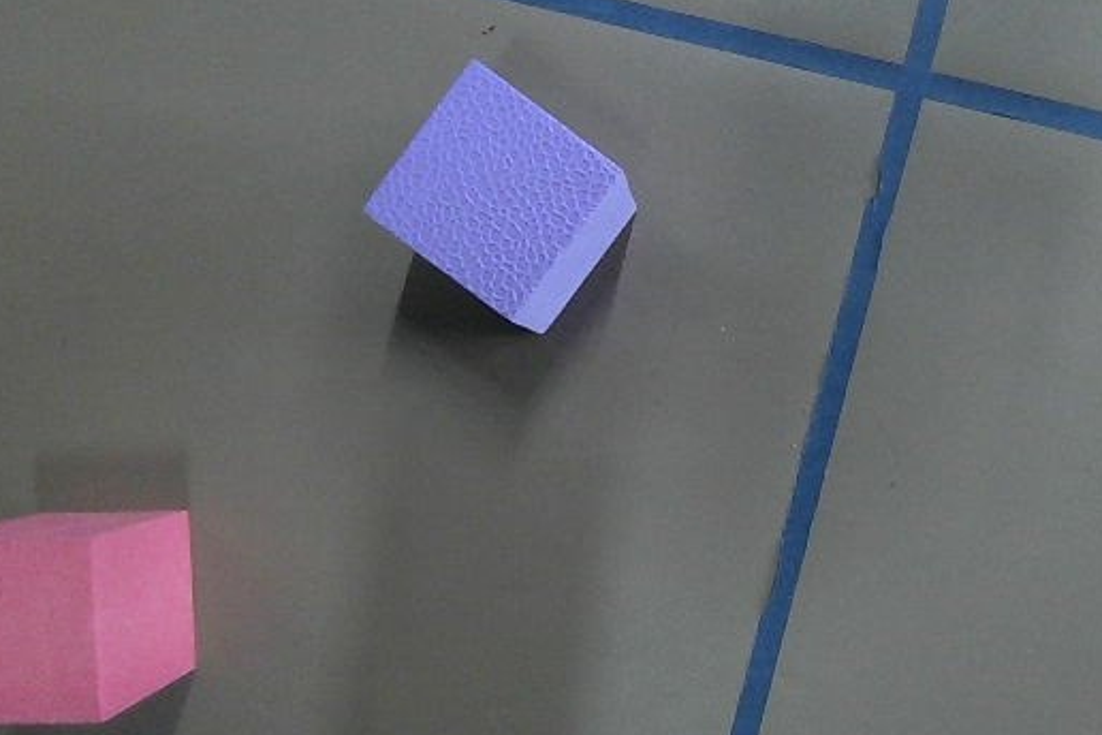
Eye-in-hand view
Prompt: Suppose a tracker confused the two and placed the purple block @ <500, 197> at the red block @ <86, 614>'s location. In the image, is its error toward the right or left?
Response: left

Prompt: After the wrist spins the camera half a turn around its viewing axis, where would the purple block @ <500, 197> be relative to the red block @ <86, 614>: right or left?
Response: left

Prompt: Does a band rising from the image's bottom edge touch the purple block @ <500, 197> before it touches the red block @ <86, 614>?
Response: no

